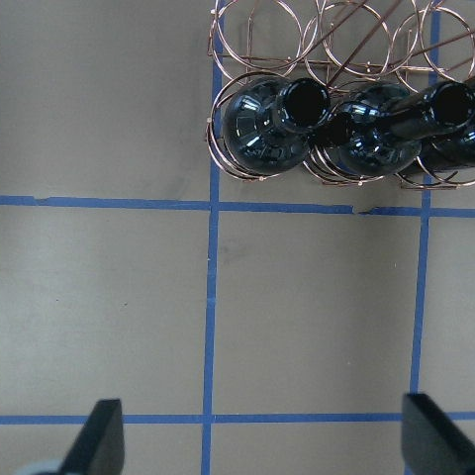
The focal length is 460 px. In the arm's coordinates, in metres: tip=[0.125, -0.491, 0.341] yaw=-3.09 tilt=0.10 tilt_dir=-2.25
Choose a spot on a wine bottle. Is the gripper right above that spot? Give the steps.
Wine bottle: pixel (377, 142)
Spot straight below the gripper: (216, 284)
Offset right in the picture ≈ 0.106 m
Offset up in the picture ≈ 0.121 m
Picture right, in the arm's axes = (cos(yaw), sin(yaw)) = (cos(-3.09), sin(-3.09)) = (-0.999, -0.052)
Picture up, in the arm's axes = (-sin(yaw), cos(yaw)) = (0.052, -0.999)
Move = offset right * picture right + offset up * picture up = 0.106 * (-0.999, -0.052) + 0.121 * (0.052, -0.999) = (-0.100, -0.126) m
New position = tip + move = (0.125, -0.491) + (-0.100, -0.126) = (0.025, -0.617) m
Length of the move = sqrt((-0.100)^2 + (-0.126)^2) = 0.161 m
Lined up (within 0.02 m)? 0.161 >= 0.02, so no
